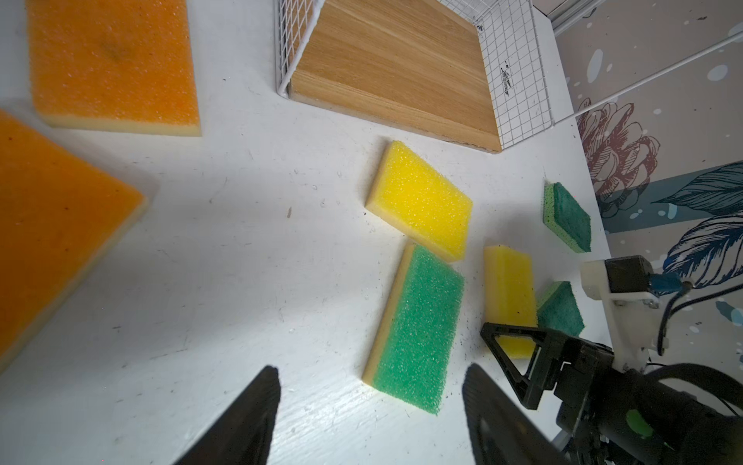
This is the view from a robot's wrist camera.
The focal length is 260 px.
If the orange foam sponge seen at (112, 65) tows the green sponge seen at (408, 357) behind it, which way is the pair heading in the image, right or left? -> left
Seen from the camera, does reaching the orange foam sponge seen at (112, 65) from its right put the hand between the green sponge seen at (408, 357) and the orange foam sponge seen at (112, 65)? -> yes
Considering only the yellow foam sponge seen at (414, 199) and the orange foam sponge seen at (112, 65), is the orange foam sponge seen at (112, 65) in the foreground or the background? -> the foreground
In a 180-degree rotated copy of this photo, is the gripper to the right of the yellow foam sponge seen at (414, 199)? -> yes
